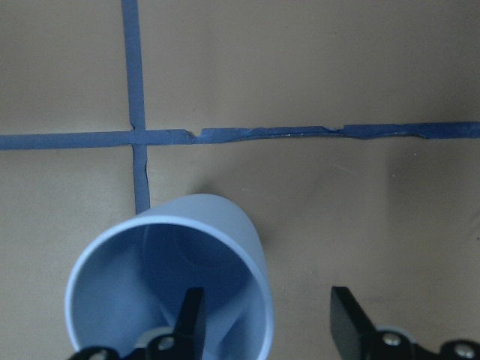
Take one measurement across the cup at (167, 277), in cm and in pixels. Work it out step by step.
Actual span: about 7.5 cm
Edges: (69, 277), (267, 277)
Span in the image = 267 - 69 = 198 px
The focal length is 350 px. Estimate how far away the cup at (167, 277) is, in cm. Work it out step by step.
Depth = focal length * actual span / span in the image = 350 * 7.5 / 198 = 13.3 cm
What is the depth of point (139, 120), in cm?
22.0
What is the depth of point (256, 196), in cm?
22.2
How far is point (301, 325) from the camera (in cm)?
23.3
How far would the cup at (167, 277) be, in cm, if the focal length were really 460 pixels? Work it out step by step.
Depth = focal length * actual span / span in the image = 460 * 7.5 / 198 = 17.4 cm
